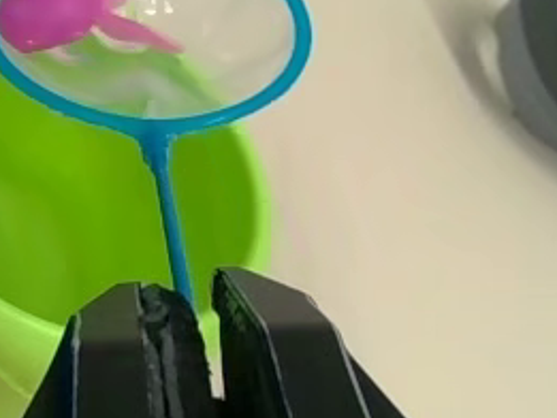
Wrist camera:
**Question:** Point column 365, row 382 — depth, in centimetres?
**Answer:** 7 cm

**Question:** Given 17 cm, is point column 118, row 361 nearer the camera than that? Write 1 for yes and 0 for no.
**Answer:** 1

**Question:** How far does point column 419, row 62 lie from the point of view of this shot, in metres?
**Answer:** 0.53 m

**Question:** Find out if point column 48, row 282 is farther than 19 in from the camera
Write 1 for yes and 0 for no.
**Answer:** 0

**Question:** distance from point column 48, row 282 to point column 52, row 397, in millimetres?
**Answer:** 207 mm

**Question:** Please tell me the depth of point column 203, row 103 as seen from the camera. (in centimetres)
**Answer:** 19 cm

